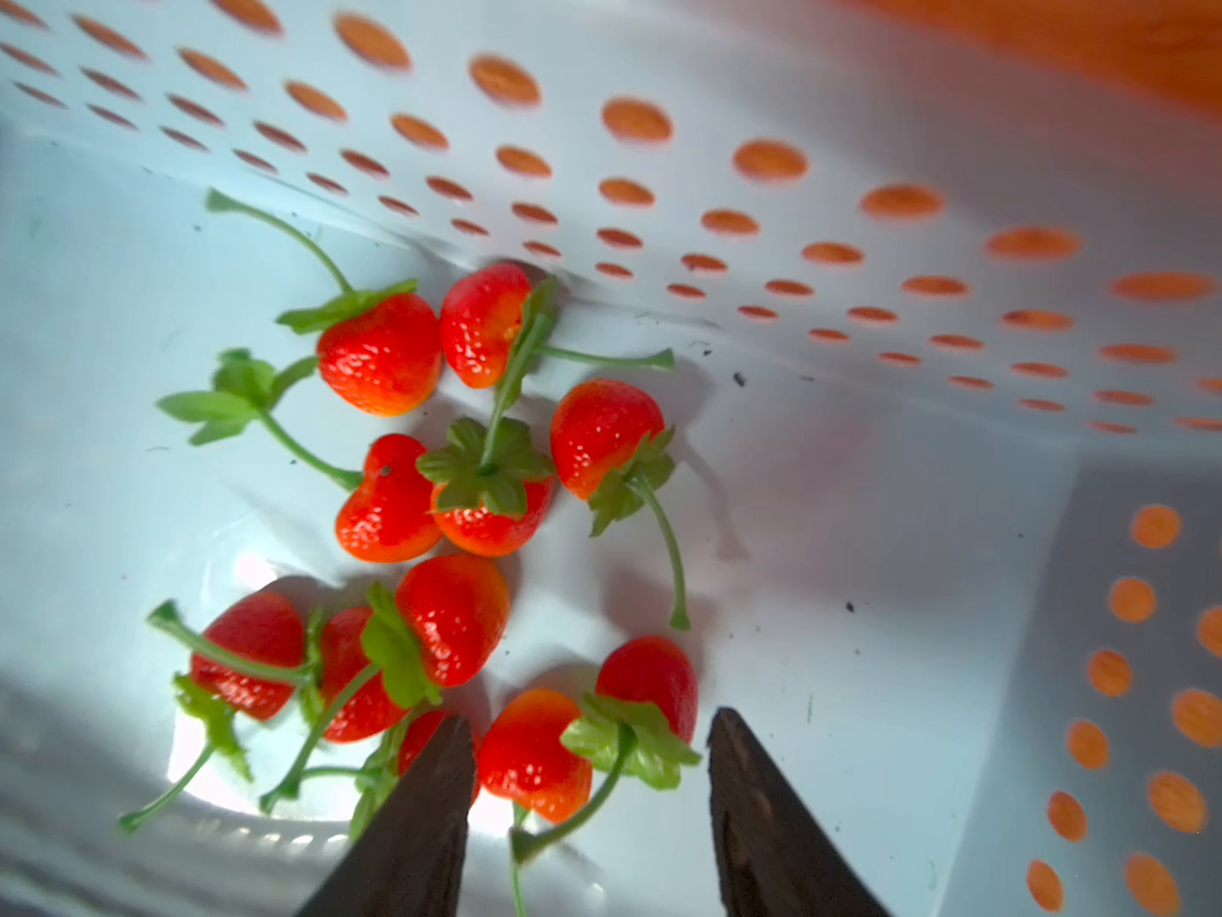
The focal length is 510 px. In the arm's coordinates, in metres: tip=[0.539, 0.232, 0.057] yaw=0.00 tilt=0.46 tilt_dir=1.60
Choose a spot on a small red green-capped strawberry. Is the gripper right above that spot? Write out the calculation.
Small red green-capped strawberry: at (529, 772)
Going straight down, the gripper lands at: (599, 693)
Error right in the picture ≈ -0.015 m
Error up in the picture ≈ -0.017 m
Picture right, in the arm's axes = (cos(yaw), sin(yaw)) = (cos(0.00), sin(0.00)) = (1.000, 0.000)
Picture up, in the arm's axes = (-sin(yaw), cos(yaw)) = (0.000, 1.000)
Move = error right · picture right + error up · picture up = -0.015 · (1.000, 0.000) + (-0.017) · (0.000, 1.000) = (-0.015, -0.017) m
Target = tip + move = (0.539, 0.232) + (-0.015, -0.017) = (0.524, 0.215) m
Distance to move = √((-0.015)² + (-0.017)²) = 0.023 m
Lined up (within 0.02 m)? 0.023 ≥ 0.02, so no
